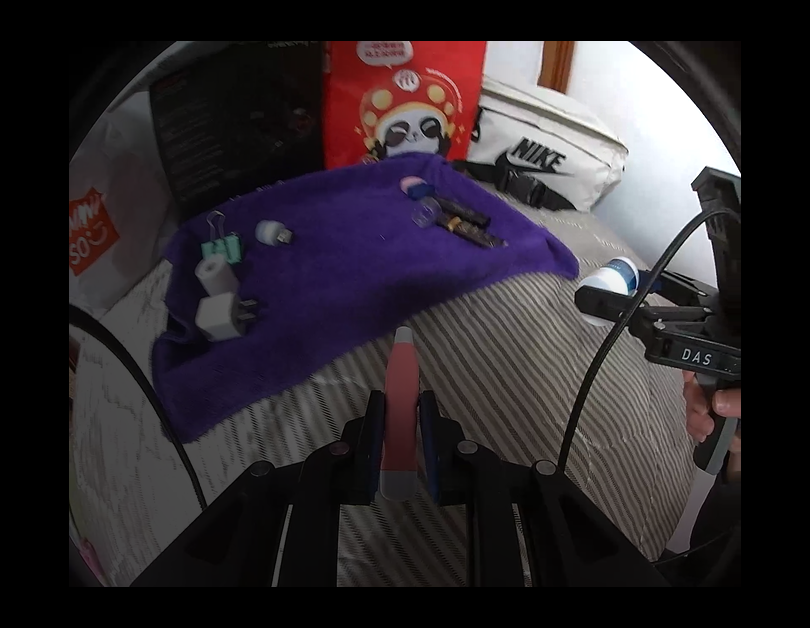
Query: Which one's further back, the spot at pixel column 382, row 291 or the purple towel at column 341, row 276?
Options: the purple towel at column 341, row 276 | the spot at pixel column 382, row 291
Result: the purple towel at column 341, row 276
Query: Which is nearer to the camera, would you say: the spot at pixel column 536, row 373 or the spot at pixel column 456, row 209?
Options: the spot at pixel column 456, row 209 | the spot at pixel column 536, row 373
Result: the spot at pixel column 536, row 373
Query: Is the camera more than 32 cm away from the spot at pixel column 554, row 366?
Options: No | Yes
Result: No
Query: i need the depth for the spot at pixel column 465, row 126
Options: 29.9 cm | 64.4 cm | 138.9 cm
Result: 29.9 cm
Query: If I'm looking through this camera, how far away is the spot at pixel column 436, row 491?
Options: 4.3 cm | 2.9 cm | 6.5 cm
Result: 6.5 cm
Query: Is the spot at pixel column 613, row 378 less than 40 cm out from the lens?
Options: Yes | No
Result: Yes
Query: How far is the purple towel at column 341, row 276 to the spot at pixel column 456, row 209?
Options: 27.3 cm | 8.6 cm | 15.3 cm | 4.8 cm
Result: 15.3 cm
